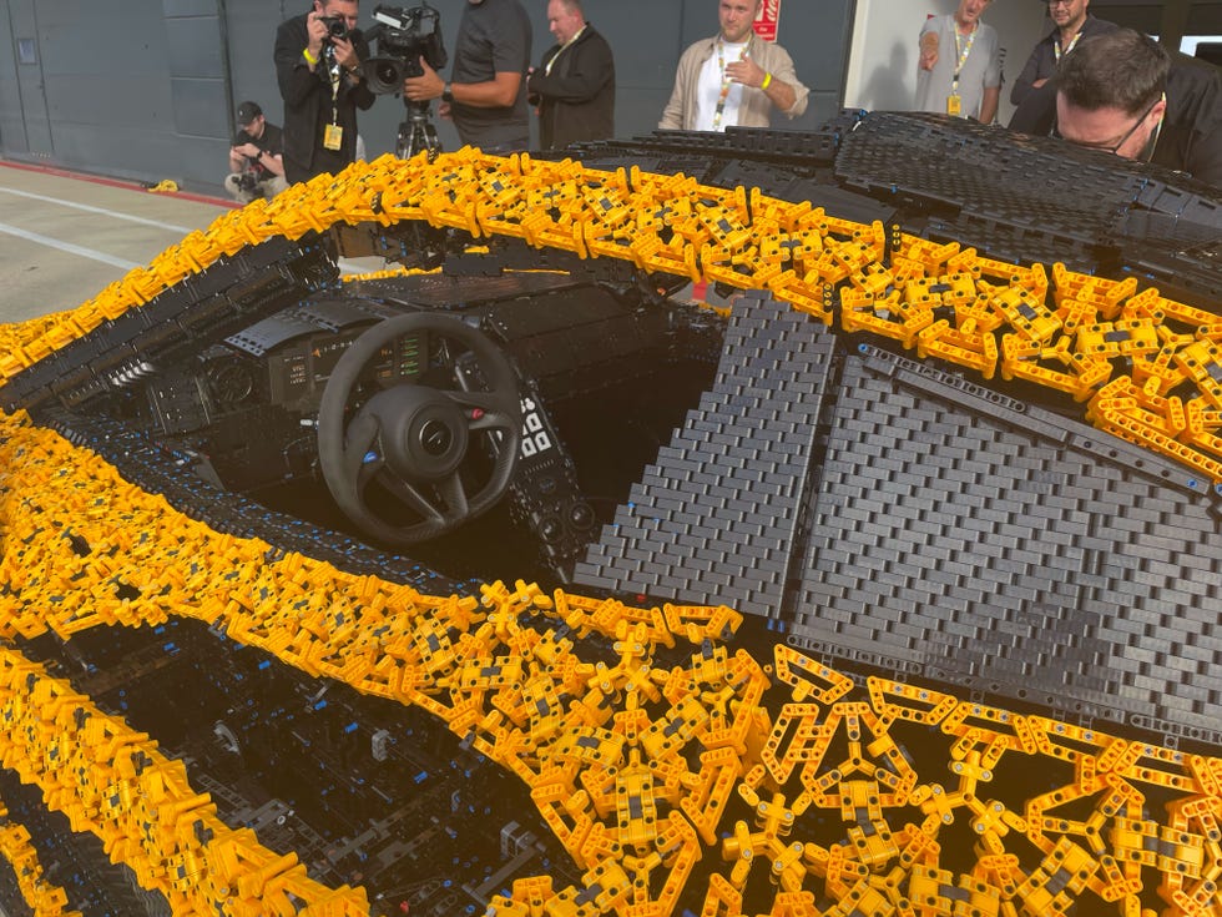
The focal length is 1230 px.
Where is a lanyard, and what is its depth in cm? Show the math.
Pixel: (723, 81)
Edge pixels: (715, 130), (720, 35)
Size in pixels = √((720 − 715)² + (130 − 35)²) = 95 px
True size ≈ 31.1 cm
Depth = focal length × true size / size in pixels = 1230 × 31.1 / 95 = 402.7 cm
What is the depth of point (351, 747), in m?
1.99
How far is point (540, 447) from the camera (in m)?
2.58
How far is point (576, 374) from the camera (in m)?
3.02
